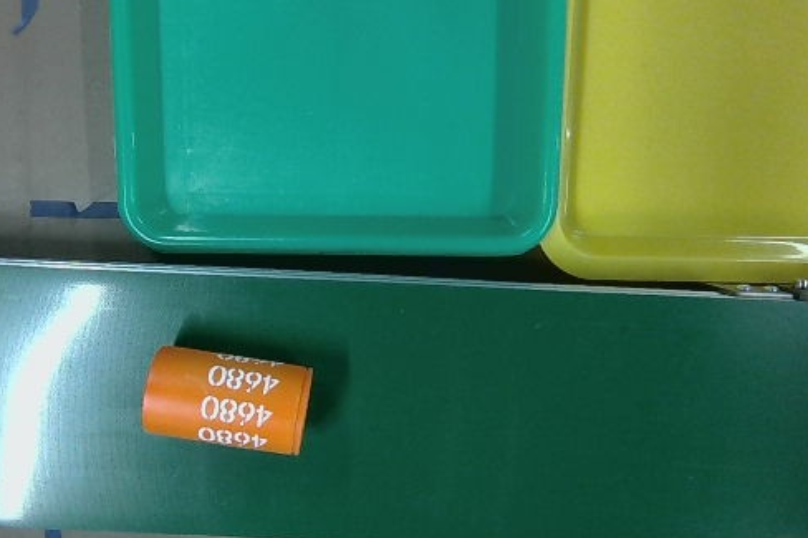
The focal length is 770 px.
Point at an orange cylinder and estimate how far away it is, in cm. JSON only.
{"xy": [222, 399], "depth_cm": 38.8}
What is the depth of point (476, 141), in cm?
45.7
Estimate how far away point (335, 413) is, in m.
0.42
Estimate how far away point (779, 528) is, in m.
0.42
